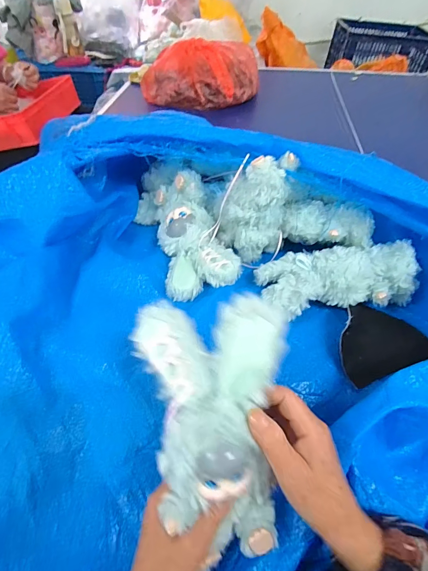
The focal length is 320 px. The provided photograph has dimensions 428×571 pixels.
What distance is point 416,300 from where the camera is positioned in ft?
1.544

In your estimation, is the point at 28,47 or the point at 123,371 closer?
the point at 123,371

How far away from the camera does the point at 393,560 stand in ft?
0.763

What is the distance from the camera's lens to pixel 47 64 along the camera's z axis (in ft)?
4.714

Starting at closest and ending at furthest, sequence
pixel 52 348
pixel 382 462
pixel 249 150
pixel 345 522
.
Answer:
1. pixel 345 522
2. pixel 382 462
3. pixel 52 348
4. pixel 249 150

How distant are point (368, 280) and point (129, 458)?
38.3cm

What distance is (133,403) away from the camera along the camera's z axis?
0.383 m

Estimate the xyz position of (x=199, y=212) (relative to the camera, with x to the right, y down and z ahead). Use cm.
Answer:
(-2.4, -11.9, 53.0)

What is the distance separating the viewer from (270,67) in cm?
139.1

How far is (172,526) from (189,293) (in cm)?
28.6

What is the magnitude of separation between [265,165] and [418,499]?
42.5 centimetres

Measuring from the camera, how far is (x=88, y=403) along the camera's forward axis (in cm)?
39.3

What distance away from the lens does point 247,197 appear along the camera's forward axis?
479mm

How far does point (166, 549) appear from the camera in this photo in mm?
262

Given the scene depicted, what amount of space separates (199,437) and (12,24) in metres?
1.764

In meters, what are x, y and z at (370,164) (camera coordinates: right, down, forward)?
(0.244, -0.189, 0.506)

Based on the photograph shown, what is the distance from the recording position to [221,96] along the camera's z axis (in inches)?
37.51

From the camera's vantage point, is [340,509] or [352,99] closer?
[340,509]

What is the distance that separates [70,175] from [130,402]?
329mm

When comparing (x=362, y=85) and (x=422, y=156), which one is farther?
(x=362, y=85)

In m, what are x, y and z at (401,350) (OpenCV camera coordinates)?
(0.245, 0.085, 0.424)

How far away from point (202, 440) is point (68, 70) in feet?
5.442

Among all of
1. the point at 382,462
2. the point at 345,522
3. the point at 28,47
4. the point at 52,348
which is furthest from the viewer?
the point at 28,47
